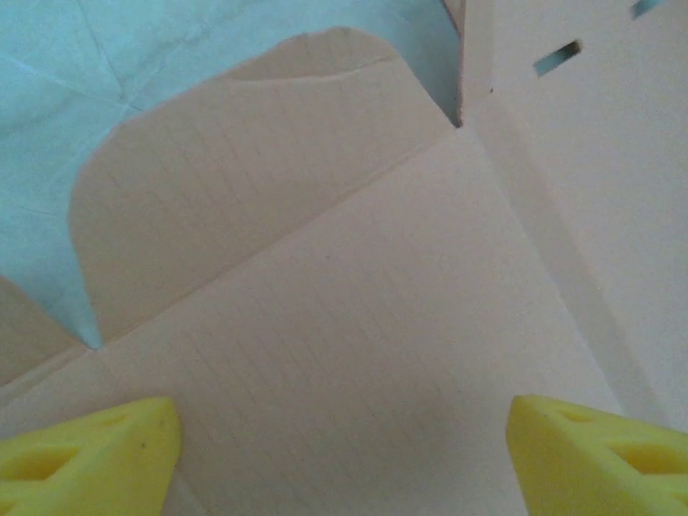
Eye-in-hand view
Query: How much distance separates the camera from point (401, 128)? Give it in centimeters.
Result: Roughly 12.5 centimeters from the viewpoint.
Query: Is point (190, 211) nearer to the camera than point (582, 481), or the other way round?
Result: Looks like point (582, 481).
Query: So how far away from us is point (450, 42) in this picture? Give it in centimeters.
Result: I'd say 13.4 centimeters.
Query: Does point (217, 106) lie beyond 30 centimeters of the camera? Yes or no?
Result: No
Query: Find out if point (310, 127) is farther than 8.8 centimeters from the camera
Yes or no?
Result: Yes
Query: Find the distance between point (604, 55) and the camera. Give it in centimeters.
Result: Roughly 15.8 centimeters from the viewpoint.
Query: Distance from point (217, 106) to point (582, 481)? Give it in centimeters.
Result: Roughly 10.9 centimeters.
